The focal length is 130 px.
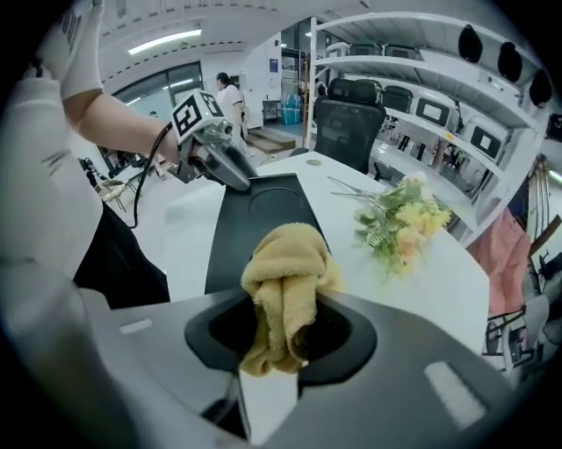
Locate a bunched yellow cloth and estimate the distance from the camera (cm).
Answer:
(284,302), 8.1 cm

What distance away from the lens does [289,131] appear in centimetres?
316.5

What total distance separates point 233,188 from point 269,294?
7.97 inches

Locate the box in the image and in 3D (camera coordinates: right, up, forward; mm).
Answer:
(259, 223), at (-34, -4, 180)

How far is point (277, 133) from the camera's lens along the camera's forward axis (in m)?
3.090

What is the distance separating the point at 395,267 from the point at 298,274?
21.3 centimetres

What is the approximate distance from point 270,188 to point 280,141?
9.446 ft

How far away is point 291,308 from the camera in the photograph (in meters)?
0.077

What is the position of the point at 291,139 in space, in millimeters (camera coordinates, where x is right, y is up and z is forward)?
(153, 1777, 2657)

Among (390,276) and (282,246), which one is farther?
(390,276)

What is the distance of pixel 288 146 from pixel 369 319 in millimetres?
3059

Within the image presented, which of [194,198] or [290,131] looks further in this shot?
[290,131]

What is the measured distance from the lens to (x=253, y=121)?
3.455 meters

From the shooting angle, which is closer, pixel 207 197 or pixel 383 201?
pixel 383 201

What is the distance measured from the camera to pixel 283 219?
0.182m

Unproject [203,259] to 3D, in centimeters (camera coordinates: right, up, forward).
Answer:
(-14.9, -7.2, 21.6)

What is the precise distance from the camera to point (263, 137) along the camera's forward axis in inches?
119.06

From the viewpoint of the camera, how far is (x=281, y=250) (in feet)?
0.302

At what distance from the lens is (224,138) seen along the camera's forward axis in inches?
8.57
